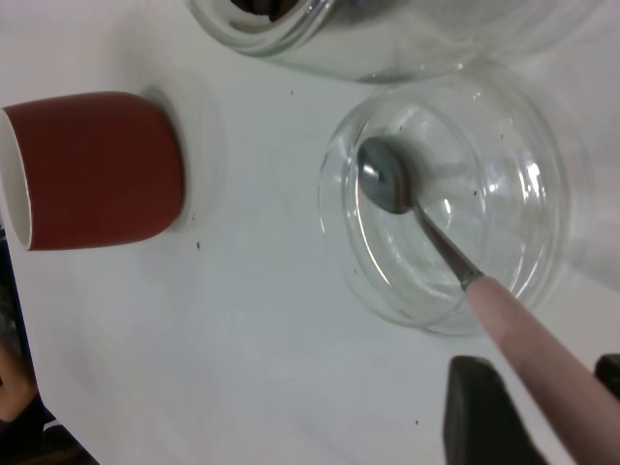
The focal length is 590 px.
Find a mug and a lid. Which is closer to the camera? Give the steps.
Mug: pixel (98, 170), depth ≈ 32.3 cm
Lid: pixel (542, 174), depth ≈ 17.2 cm
Compare the depths: 17.2 < 32.3
Closer: lid
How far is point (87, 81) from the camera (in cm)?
46.9
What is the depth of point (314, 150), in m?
0.256
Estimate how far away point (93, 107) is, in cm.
33.7
